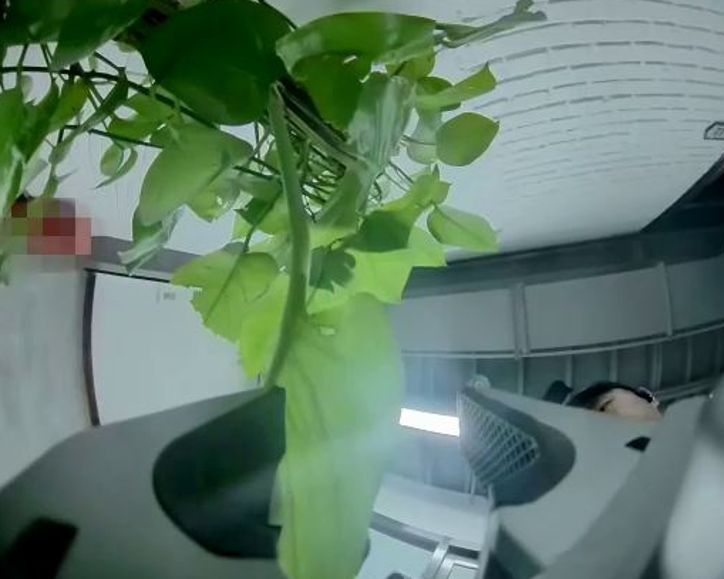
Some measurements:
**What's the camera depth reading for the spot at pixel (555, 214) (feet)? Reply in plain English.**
3 feet, roughly.

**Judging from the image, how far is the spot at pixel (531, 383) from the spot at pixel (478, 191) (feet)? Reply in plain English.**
Around 6 feet.

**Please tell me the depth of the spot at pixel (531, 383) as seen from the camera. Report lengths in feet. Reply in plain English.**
I'd say 5 feet.

